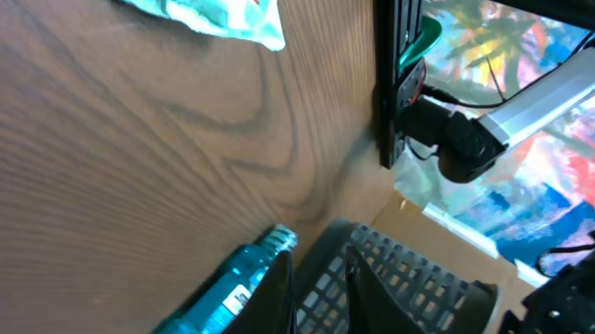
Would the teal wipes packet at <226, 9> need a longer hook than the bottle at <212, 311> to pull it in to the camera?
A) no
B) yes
A)
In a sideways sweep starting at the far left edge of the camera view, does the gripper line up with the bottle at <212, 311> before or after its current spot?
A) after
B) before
B)
